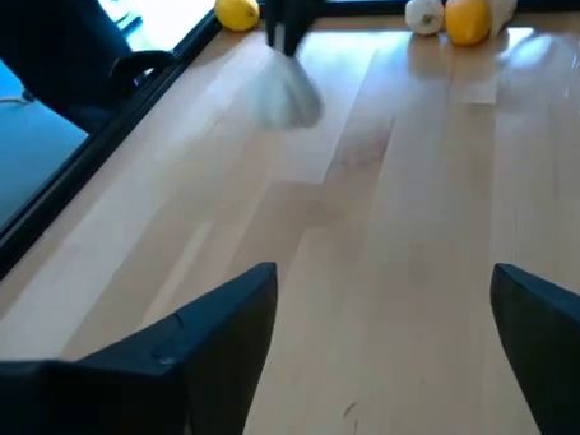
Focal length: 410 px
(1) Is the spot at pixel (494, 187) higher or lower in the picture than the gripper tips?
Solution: higher
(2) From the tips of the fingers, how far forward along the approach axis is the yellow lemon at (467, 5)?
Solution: 401 mm
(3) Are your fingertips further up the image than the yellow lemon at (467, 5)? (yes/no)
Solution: no
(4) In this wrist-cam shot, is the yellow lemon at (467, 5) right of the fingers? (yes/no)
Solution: yes
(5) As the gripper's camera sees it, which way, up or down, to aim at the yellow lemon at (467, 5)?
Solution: up
